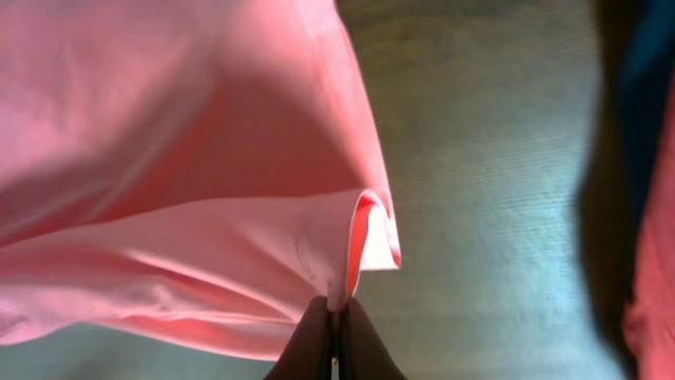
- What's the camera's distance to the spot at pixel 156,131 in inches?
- Estimated at 9.2 inches.
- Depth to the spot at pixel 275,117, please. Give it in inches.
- About 8.5 inches from the camera.
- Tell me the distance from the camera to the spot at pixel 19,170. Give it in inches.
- Looks like 10.4 inches.
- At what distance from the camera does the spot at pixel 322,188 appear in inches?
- That's 8.7 inches.
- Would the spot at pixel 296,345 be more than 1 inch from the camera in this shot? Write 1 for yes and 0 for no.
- 1
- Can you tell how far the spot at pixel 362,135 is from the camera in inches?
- Estimated at 8.1 inches.
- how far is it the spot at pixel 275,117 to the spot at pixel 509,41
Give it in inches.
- About 5.4 inches apart.
